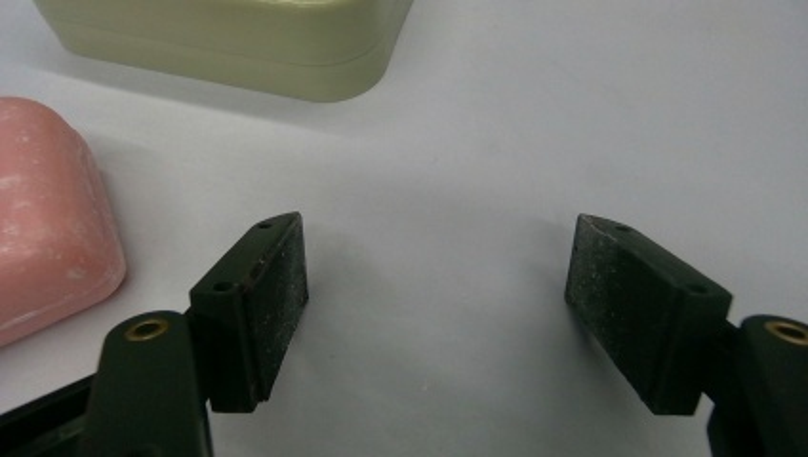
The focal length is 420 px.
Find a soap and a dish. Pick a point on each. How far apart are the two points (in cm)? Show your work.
Soap: at (46, 227), depth ~ 8.2 cm
Dish: at (239, 42), depth ~ 12.3 cm
Difference in the image plane ~ 6.0 cm
Depth difference = 12.3 - 8.2 = 4.1 cm
Total distance = sqrt(difference in the image plane**2 + depth difference**2) = sqrt(6.0**2 + 4.1**2) = 7.3 cm
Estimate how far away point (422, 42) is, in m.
0.15
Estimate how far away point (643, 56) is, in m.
0.15
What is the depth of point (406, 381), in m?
0.09
